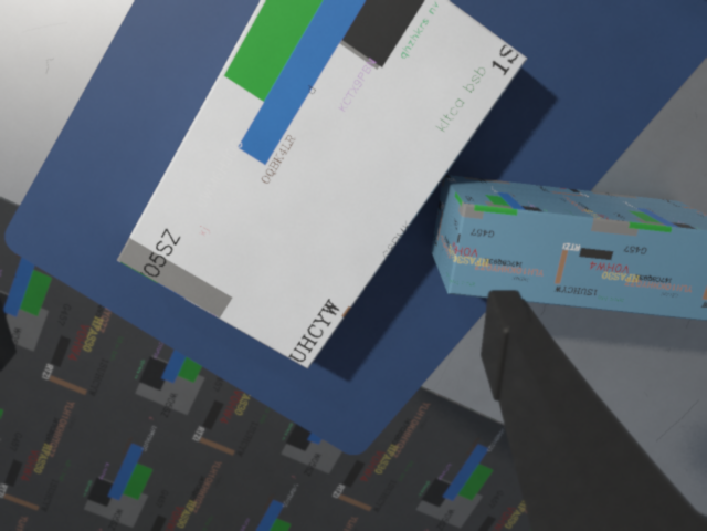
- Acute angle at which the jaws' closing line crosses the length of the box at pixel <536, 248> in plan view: 6°
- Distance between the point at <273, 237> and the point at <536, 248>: 106 millimetres
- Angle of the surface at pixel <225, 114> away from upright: 90°
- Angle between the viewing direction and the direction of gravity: 20°
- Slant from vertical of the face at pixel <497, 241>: 90°
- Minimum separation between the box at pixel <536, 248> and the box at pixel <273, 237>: 6 millimetres
